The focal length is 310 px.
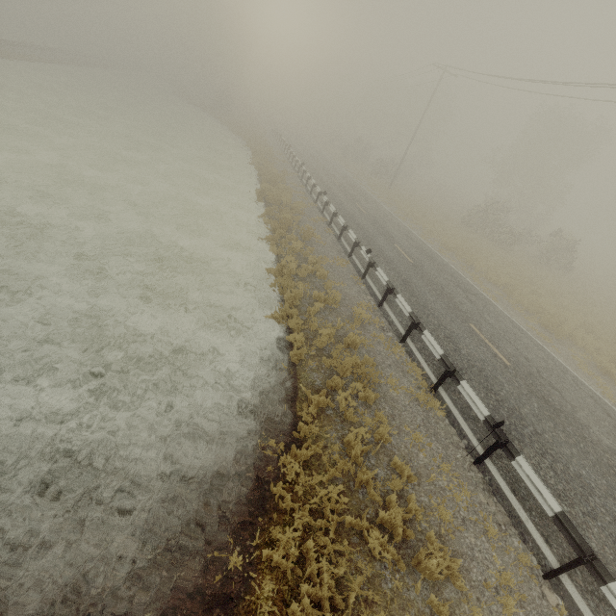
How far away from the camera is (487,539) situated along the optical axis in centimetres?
567

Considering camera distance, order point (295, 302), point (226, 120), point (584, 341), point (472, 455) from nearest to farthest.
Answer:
point (472, 455), point (295, 302), point (584, 341), point (226, 120)

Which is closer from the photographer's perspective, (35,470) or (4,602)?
(4,602)

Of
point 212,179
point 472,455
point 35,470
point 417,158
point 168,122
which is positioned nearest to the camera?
point 35,470

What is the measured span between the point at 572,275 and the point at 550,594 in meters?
29.4

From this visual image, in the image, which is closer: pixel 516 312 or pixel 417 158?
pixel 516 312

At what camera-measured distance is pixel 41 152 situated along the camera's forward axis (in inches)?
618

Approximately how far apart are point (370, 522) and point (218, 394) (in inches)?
153

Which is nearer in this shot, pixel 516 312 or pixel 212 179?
pixel 516 312

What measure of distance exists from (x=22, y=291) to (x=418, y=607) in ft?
34.7

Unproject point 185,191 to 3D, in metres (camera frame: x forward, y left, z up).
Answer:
(17.31, 6.90, 6.57)

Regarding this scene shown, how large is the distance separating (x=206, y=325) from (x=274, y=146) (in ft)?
113

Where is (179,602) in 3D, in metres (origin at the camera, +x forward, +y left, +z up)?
(4.01, 1.67, -3.83)

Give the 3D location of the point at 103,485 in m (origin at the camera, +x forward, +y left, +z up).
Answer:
(4.88, 3.24, -2.81)

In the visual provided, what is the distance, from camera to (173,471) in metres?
5.33

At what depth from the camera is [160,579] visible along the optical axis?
4.14 meters

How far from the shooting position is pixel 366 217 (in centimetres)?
2136

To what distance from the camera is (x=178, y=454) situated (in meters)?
5.57

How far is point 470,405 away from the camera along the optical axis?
8.32 meters

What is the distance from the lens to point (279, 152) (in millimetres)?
34531
